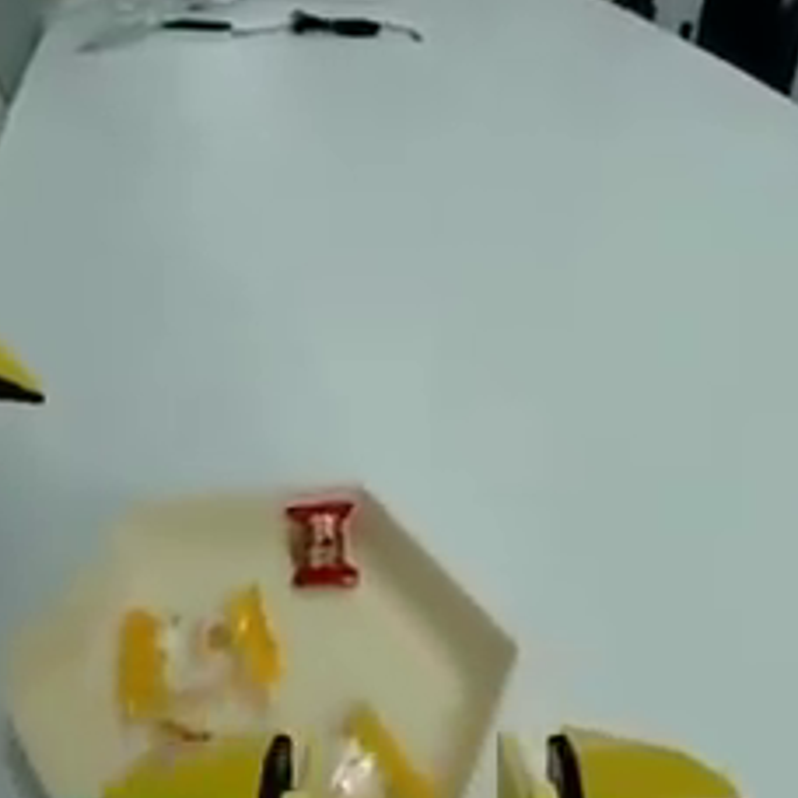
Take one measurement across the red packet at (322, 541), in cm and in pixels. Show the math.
Real size: about 4.1 cm
Edge pixels: (320, 501), (326, 585)
Size in pixels = sqrt((326 - 320)^2 + (585 - 501)^2) = 84 px
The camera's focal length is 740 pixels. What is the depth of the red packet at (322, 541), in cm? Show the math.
Distance from the camera = focal length * real size / size in pixels = 740 * 4.1 / 84 = 36.1 cm
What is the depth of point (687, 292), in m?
0.58
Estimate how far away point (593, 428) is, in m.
0.45
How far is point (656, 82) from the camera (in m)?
1.03
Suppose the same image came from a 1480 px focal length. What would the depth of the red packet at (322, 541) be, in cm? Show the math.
Distance from the camera = focal length * real size / size in pixels = 1480 * 4.1 / 84 = 72.2 cm
